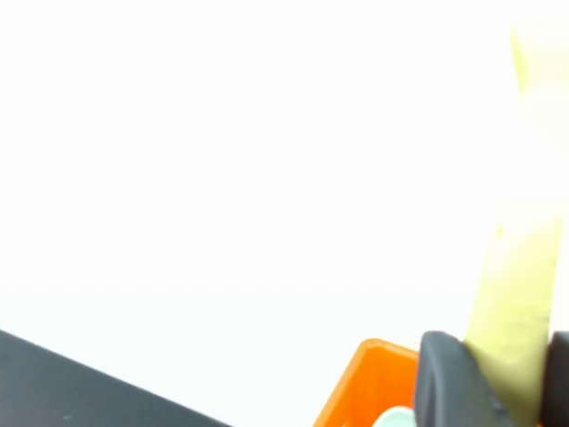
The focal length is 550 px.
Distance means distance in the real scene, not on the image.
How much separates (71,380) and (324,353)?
8.32 inches

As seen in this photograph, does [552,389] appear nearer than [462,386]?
No

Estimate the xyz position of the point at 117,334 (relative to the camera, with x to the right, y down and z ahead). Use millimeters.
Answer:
(-147, 107, 491)

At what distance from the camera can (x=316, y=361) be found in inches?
16.35

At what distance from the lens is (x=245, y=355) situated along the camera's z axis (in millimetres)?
439

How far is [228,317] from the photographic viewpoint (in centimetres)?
44.7

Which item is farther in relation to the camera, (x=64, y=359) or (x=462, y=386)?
(x=64, y=359)

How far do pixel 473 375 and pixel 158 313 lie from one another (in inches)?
16.15

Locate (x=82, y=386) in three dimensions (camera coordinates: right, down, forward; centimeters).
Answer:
(-16.3, 14.0, 45.0)

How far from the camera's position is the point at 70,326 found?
507 mm

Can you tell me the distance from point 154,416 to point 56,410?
7.8 centimetres

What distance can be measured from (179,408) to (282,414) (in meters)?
0.081

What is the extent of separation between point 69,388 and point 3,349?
0.283 ft

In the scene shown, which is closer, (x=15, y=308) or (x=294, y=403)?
(x=294, y=403)

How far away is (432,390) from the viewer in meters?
0.098

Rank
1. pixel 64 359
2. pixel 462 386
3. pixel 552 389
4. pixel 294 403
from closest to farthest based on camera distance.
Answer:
1. pixel 462 386
2. pixel 552 389
3. pixel 294 403
4. pixel 64 359

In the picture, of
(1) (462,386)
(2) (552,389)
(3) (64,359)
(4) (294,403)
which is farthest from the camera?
(3) (64,359)

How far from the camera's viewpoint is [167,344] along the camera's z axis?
0.469 meters

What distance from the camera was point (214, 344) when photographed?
0.449 metres

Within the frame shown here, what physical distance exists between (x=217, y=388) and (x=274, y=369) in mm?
54

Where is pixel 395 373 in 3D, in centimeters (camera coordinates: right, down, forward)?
(6.5, 9.3, 32.4)

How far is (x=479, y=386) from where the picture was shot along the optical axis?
91mm

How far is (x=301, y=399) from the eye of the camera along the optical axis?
0.417 m
